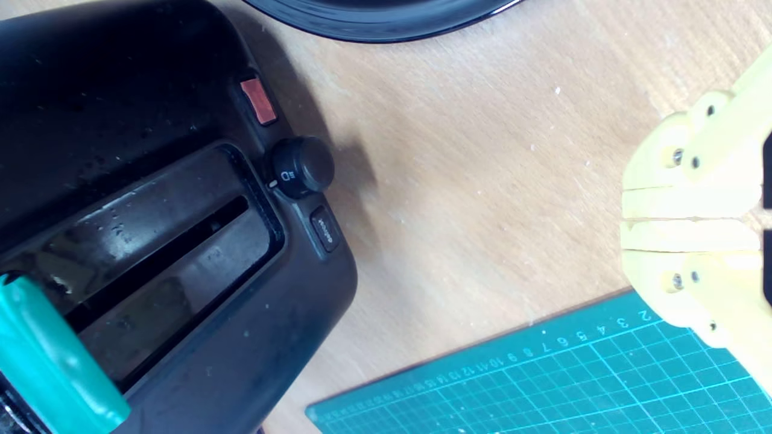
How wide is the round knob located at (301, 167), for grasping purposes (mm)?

37 mm

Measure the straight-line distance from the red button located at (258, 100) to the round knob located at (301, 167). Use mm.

48 mm

